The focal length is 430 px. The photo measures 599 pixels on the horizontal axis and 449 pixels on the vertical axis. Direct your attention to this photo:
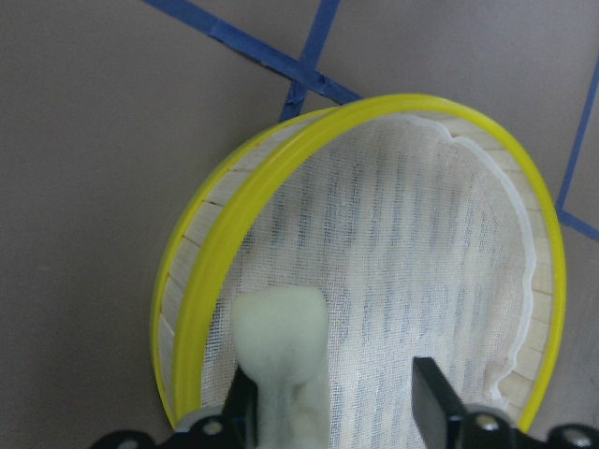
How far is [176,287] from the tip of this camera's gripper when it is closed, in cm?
7.1

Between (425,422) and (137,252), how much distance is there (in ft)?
0.44

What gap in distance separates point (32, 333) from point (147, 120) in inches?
3.96

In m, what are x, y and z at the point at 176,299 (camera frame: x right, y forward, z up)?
(-0.049, 0.168, -0.029)

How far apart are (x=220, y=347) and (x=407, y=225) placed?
11.6cm

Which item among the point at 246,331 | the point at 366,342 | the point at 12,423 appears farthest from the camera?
the point at 366,342

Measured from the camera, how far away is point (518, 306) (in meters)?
0.27

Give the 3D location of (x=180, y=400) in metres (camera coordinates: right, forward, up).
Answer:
(-0.042, 0.149, -0.061)

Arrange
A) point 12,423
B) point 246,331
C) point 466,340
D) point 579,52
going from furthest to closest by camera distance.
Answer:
1. point 579,52
2. point 466,340
3. point 12,423
4. point 246,331

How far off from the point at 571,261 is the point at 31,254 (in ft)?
1.24

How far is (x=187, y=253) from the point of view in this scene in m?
0.17

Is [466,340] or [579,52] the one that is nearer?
[466,340]

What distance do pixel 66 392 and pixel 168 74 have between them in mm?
145

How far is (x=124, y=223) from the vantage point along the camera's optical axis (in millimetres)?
189

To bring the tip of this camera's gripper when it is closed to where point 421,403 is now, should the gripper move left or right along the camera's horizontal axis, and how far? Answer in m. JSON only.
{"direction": "right", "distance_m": 0.027}

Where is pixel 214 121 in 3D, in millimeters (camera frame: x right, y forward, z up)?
(-41, 202, 48)

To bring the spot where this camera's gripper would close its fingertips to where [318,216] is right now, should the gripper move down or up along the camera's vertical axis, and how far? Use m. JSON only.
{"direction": "up", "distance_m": 0.062}

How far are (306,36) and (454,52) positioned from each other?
105mm

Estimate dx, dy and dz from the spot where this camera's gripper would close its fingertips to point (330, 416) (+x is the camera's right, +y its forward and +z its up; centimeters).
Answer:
(0.2, 6.1, -4.0)

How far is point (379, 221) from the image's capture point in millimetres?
224

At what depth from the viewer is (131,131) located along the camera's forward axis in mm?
186

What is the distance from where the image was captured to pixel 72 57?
0.564 feet

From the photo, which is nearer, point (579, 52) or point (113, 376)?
point (113, 376)

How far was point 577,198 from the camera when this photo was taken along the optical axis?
35.0 centimetres

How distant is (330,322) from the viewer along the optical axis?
21.6cm

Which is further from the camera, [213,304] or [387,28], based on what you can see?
[387,28]

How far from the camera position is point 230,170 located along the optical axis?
188 millimetres
